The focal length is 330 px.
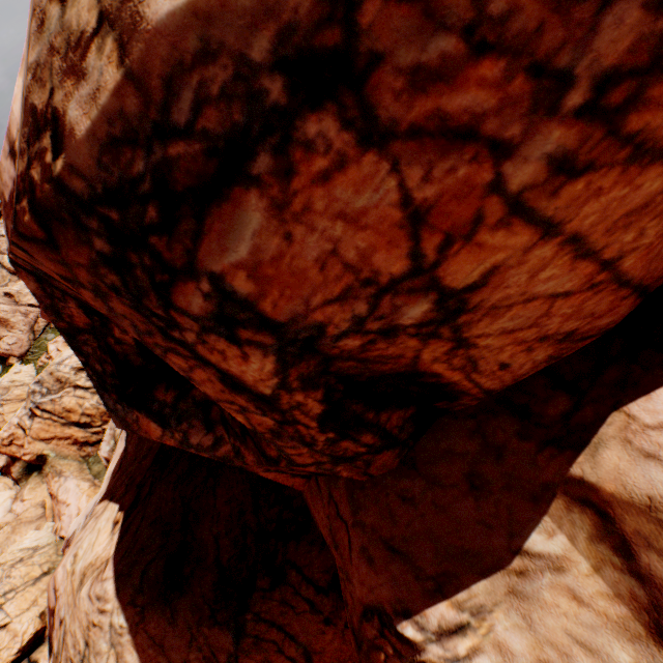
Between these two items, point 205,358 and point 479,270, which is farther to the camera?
point 205,358

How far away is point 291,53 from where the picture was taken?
2.21 meters

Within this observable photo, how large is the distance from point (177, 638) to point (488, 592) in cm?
891

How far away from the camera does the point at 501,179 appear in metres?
2.48

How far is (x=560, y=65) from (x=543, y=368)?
3200 millimetres

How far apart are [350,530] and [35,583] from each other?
31554 millimetres

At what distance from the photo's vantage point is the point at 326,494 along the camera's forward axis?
6340 mm

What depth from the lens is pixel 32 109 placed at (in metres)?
3.21

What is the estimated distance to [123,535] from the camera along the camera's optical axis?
10734 mm

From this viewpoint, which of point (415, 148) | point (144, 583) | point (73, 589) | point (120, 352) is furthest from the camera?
point (73, 589)

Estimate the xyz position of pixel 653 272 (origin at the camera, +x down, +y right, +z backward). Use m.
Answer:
(-0.59, 3.23, -3.33)

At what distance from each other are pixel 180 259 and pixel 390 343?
220 cm

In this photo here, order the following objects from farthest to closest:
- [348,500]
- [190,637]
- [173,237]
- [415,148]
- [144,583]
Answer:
[144,583]
[190,637]
[348,500]
[173,237]
[415,148]

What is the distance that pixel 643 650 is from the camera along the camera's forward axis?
3.11 metres

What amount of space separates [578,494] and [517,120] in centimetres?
371

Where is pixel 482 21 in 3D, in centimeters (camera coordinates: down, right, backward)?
(-194, 94, -208)

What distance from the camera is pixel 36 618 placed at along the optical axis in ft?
72.3

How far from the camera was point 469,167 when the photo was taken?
2.47 m

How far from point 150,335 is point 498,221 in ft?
12.4

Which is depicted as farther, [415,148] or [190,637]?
[190,637]

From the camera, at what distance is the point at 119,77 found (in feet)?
7.88

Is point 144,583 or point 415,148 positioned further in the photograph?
point 144,583

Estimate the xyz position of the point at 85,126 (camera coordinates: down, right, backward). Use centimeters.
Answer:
(-163, -197, -265)
